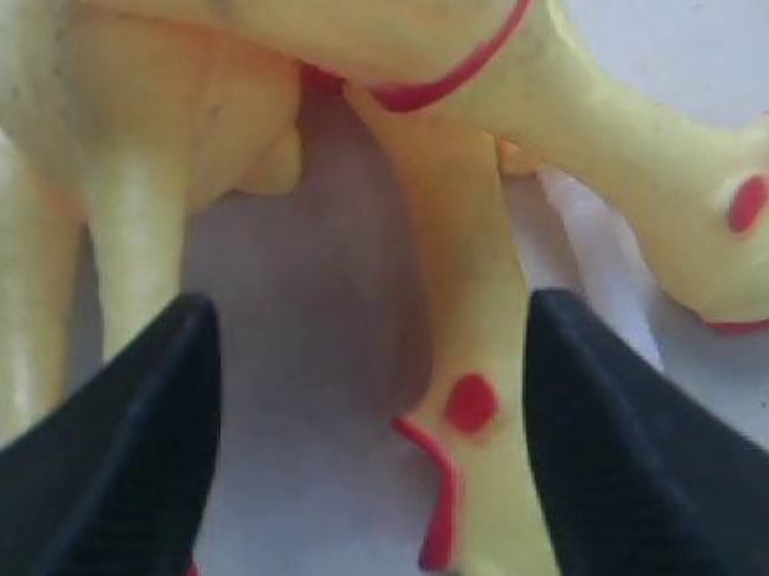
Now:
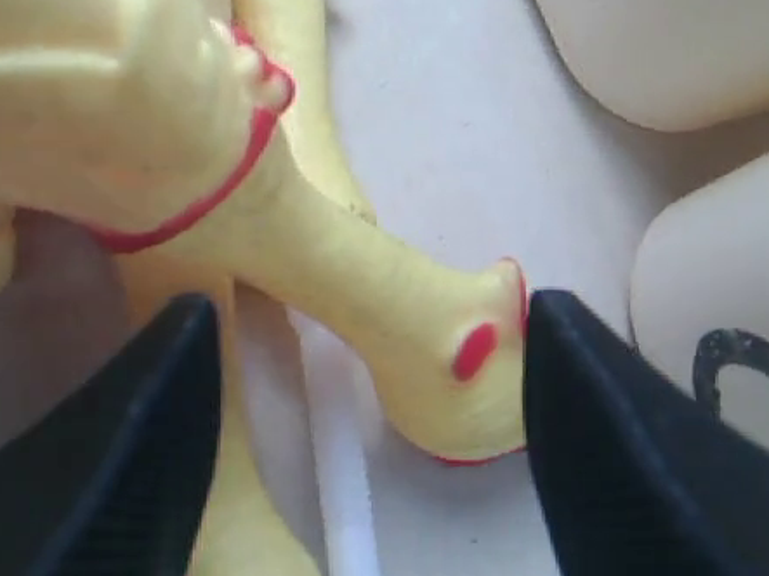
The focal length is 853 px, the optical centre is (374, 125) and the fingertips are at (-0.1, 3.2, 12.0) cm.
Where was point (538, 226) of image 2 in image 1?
out of view
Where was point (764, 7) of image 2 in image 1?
out of view
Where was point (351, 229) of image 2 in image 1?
[611, 86]
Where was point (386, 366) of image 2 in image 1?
[653, 226]
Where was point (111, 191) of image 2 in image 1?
[412, 34]
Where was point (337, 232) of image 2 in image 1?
[599, 86]
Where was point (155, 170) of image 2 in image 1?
[447, 10]
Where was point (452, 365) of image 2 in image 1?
[725, 217]
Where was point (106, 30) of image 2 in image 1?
out of view
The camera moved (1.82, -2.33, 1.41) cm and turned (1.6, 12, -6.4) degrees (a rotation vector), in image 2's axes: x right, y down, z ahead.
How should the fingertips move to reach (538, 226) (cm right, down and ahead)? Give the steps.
Match in image 1: out of view, so can't triangulate
Depth ≈ 29.6 cm
Right of the camera = (x - centre x) × depth / focal length = (538 - 374) × 29.6 / 853 = 5.7 cm
Down from the camera = (y - centre y) × depth / focal length = (226 - 125) × 29.6 / 853 = 3.5 cm
Offset = (right, down, depth) - fingertips = (5.7, 3.5, 29.6) - (-0.1, 3.2, 12.0) = (5.8, 0.3, 17.6) cm
Between the fingers? no
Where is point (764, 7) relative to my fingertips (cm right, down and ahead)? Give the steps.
Match in image 1: out of view, so can't triangulate
Depth ≈ 24.3 cm
Right of the camera = (x - centre x) × depth / focal length = (764 - 374) × 24.3 / 853 = 11.1 cm
Down from the camera = (y - centre y) × depth / focal length = (7 - 125) × 24.3 / 853 = -3.4 cm
Offset = (right, down, depth) - fingertips = (11.1, -3.4, 24.3) - (-0.1, 3.2, 12.0) = (11.2, -6.6, 12.3) cm
Between the fingers? no
